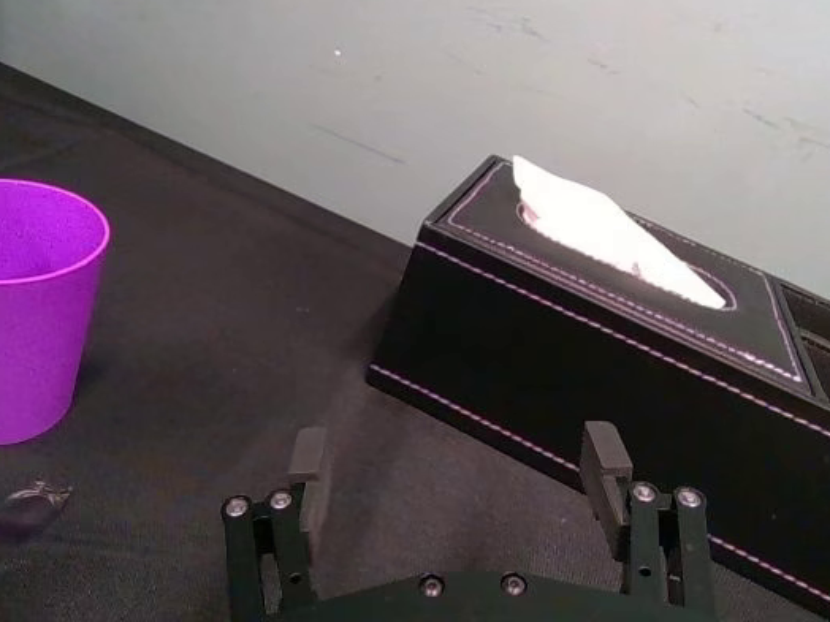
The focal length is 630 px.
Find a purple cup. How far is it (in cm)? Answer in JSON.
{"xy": [2, 307], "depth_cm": 18.5}
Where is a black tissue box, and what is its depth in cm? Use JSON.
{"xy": [601, 339], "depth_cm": 26.0}
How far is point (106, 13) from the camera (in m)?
0.762
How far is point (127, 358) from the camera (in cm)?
27.9
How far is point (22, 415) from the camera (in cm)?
21.9
